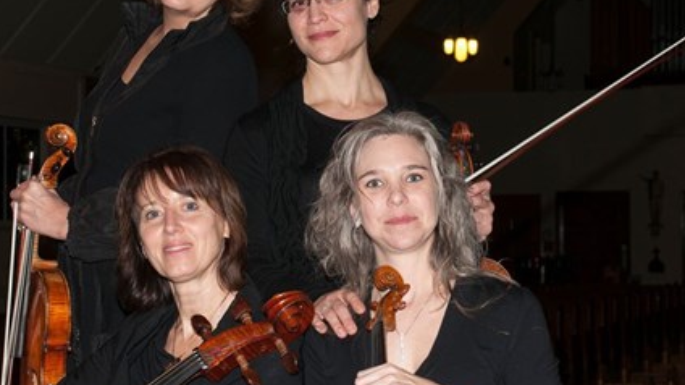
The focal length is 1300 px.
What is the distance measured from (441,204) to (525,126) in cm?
1328

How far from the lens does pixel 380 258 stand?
1983mm

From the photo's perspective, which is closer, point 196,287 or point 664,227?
point 196,287

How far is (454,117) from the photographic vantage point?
607 inches

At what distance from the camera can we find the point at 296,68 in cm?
238

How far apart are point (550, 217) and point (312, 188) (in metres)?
13.7

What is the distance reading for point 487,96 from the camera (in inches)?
602

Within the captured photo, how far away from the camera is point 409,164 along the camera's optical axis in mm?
1933

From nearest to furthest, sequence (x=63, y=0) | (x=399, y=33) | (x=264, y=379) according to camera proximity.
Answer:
1. (x=264, y=379)
2. (x=63, y=0)
3. (x=399, y=33)

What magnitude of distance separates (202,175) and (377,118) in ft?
0.91

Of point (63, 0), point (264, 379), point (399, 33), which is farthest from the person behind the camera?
point (399, 33)

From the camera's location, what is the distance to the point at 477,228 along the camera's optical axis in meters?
2.05

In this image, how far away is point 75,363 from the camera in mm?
2236

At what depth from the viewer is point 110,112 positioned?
7.07 feet

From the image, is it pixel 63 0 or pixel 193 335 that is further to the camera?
pixel 63 0

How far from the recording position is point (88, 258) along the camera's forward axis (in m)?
2.13

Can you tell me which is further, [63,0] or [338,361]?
[63,0]

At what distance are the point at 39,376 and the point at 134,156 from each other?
388mm

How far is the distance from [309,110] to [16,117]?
27.2 ft

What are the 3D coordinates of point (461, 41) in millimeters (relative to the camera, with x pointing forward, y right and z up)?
(11576, 1062, 1351)

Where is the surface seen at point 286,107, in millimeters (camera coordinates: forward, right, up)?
(2147, -92, 140)

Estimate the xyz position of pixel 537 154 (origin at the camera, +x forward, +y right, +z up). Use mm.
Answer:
(15331, 2304, 449)

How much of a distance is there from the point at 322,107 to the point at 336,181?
0.71ft
